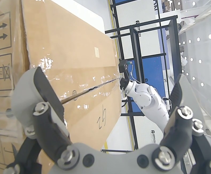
### Find out if the spot at (x=150, y=82) is farther than 700 cm from the camera
Reply YES or NO.
NO

### Tell me if the closed cardboard box at (x=65, y=39) is nearer to the camera than 12 cm. Reply YES or NO.
NO

### Would the spot at (x=194, y=75) be more than 1000 cm from the camera in this shot? Reply YES or NO.
NO

### Which sits further from the lens, the spot at (x=114, y=142) or the spot at (x=153, y=84)?
spot at (x=153, y=84)

### So how far away from us is the spot at (x=182, y=118) in this picture in centimetres? Digits only.
7

### Depth reading at the spot at (x=150, y=9) in centimetres? Digits only.
266

### What's the depth of the spot at (x=156, y=35) in this frame in centimetres? Digits only.
280

### Find the real distance, not the image one, between the spot at (x=153, y=84) and the closed cardboard box at (x=65, y=39). In centimetres, please. Digits only.
323

